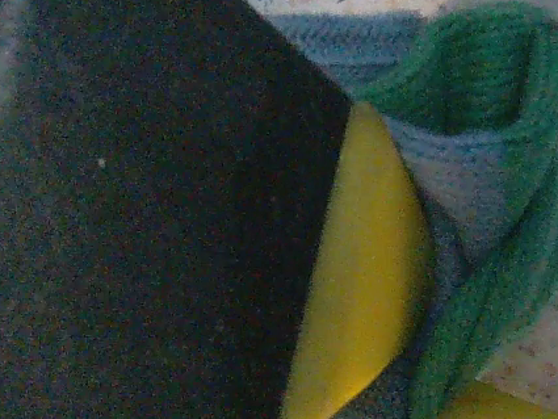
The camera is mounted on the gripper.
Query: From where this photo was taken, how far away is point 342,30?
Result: Its depth is about 3 in.
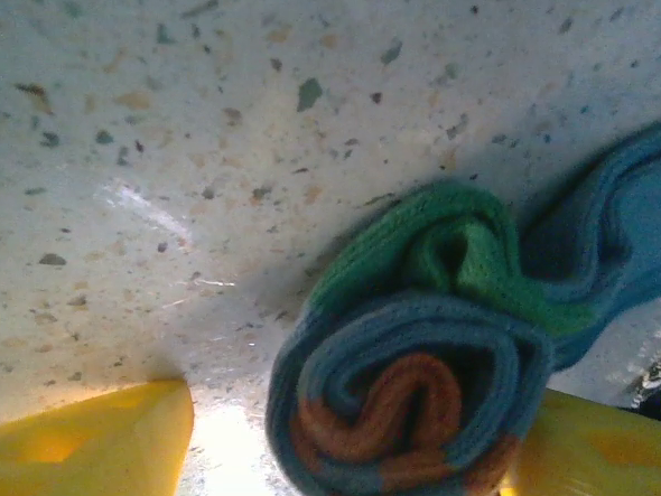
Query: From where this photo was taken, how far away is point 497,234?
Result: Its depth is about 3 in.
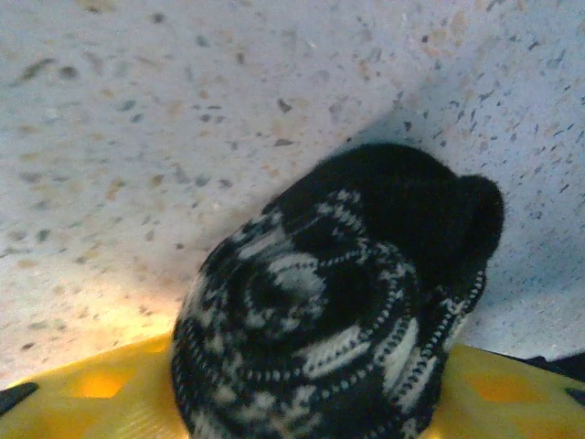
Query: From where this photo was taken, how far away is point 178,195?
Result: Its depth is about 3 in.
